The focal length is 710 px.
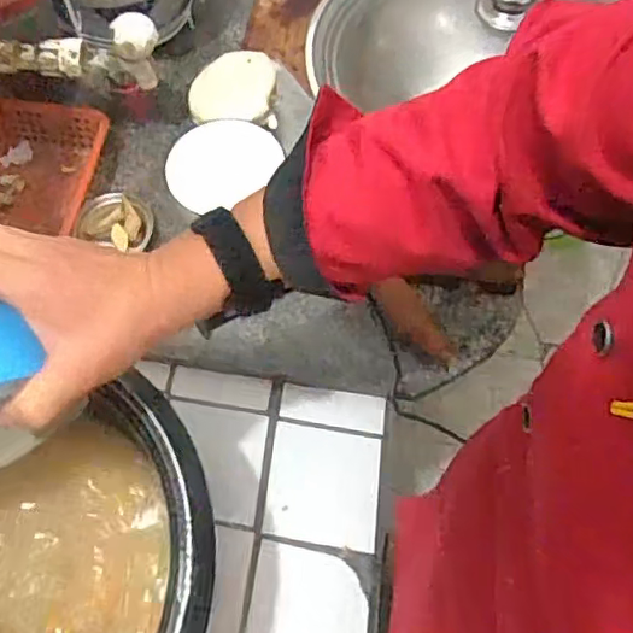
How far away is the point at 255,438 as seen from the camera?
0.693 m

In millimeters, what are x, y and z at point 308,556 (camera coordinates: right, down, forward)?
(-12, 198, 656)

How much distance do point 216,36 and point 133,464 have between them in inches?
23.19

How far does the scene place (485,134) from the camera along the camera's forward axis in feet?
1.145

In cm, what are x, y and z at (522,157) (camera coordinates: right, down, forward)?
(9.7, -7.8, 34.3)

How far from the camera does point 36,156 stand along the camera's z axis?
30.23 inches

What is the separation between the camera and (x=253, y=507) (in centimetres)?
66.9

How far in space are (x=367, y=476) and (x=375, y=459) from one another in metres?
0.018

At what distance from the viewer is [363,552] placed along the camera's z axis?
0.661m

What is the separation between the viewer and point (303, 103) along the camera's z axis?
2.543 feet

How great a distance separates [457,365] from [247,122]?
12.27 inches

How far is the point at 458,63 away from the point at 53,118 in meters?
0.454

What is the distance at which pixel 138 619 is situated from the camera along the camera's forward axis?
50.2 centimetres

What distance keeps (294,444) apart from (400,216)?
36.2cm

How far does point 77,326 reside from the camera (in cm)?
36.6

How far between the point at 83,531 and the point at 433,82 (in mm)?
483

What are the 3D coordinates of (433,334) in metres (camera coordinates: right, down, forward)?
(0.108, 0.011, 0.709)

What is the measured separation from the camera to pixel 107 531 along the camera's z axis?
1.695 ft
